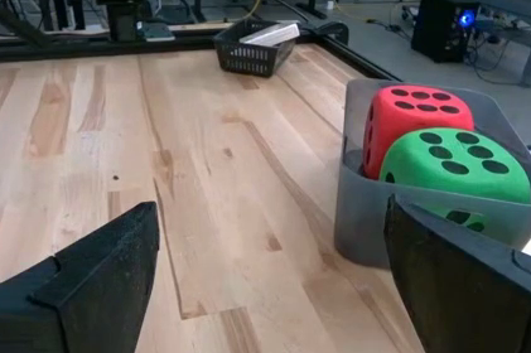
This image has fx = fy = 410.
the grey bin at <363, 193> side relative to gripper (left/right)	Right
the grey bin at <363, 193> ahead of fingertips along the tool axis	157 mm
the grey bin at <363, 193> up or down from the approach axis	Down
